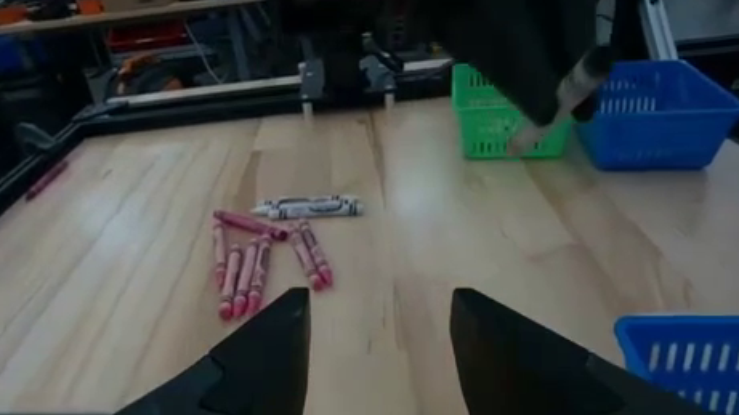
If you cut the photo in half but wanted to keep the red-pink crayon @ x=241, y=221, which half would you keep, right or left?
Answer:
left
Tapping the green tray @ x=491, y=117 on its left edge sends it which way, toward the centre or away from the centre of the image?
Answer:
away from the centre
